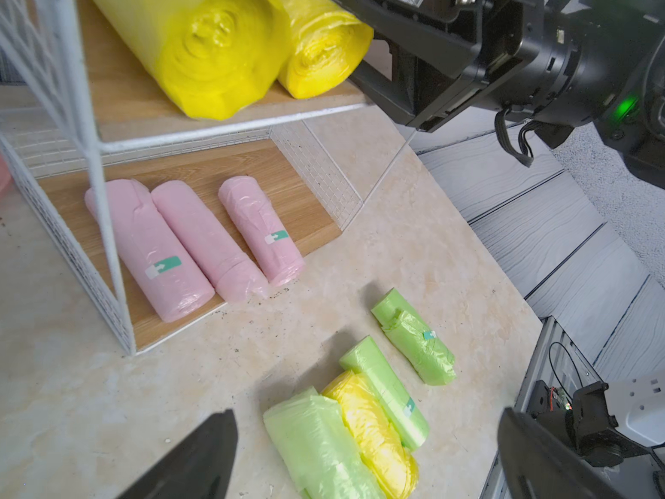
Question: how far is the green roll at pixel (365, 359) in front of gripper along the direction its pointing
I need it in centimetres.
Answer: roughly 19.3 centimetres

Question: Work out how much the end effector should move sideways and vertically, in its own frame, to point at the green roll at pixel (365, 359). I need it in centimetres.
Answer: 0.7 centimetres to the right, then 16.7 centimetres down

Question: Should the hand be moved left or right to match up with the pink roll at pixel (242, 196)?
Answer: left

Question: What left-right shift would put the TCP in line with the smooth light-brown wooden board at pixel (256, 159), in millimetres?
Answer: 155 millimetres to the left

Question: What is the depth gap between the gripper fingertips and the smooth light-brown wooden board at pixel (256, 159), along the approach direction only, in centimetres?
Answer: roughly 38.7 centimetres

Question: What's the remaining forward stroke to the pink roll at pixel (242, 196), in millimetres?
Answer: roughly 272 millimetres

